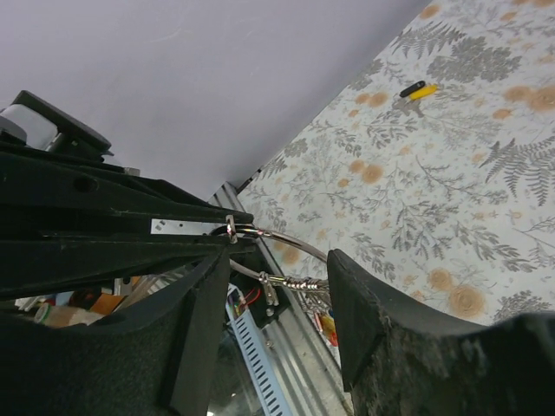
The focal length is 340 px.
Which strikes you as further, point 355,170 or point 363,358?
point 355,170

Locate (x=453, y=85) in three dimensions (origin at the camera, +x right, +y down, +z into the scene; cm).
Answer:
(30.0, -21.9, 58.2)

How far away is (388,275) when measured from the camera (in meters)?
0.49

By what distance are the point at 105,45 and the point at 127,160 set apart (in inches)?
9.06

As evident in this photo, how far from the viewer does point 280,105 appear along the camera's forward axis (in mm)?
800

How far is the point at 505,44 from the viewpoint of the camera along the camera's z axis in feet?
1.83

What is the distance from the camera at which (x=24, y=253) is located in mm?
139

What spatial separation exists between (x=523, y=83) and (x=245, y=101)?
20.35 inches

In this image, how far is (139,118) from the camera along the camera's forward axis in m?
0.69

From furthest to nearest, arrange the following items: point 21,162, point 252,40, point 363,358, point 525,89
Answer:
point 252,40 > point 525,89 > point 21,162 > point 363,358

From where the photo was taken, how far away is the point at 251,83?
29.34 inches

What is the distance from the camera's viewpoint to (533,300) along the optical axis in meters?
0.37

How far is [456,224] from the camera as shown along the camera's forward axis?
463 millimetres

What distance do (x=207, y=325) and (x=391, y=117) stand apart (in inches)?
24.25

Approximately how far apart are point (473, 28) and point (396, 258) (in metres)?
0.47

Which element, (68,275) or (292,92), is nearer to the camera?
(68,275)

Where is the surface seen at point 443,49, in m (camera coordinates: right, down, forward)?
(0.309, -0.308, 0.637)
